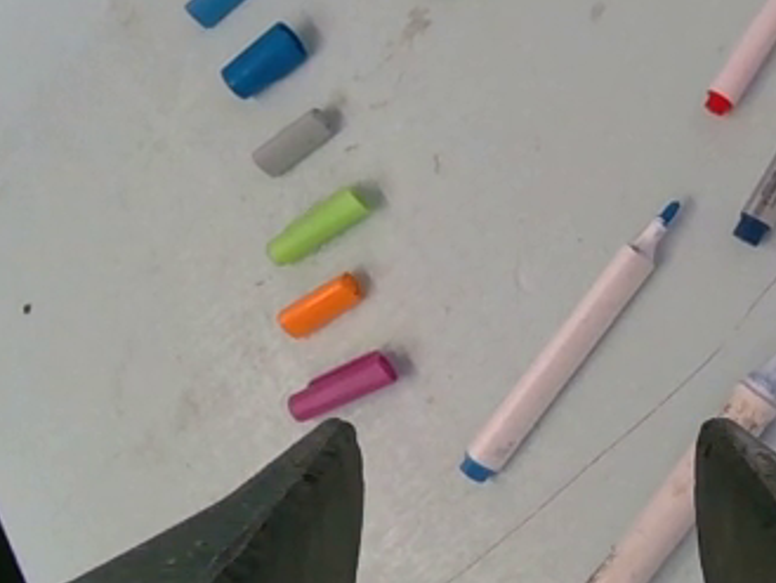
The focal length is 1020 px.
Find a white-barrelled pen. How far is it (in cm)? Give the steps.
Position in the image: (621, 277)
Edge pixels: (469, 478), (678, 204)
Span in the image = sqrt((678 - 469)**2 + (478 - 204)**2) = 345 px
Actual span ~ 11.2 cm
Distance = focal length * actual span / span in the image = 1020 * 11.2 / 345 = 33.1 cm
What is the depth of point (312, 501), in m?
0.114
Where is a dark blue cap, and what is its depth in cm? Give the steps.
Position in the image: (274, 57)
Edge pixels: (232, 88), (298, 35)
Span in the image = sqrt((298 - 232)**2 + (88 - 35)**2) = 85 px
Actual span ~ 3.3 cm
Distance = focal length * actual span / span in the image = 1020 * 3.3 / 85 = 39.6 cm
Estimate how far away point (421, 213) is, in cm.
36.6
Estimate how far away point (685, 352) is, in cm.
32.3
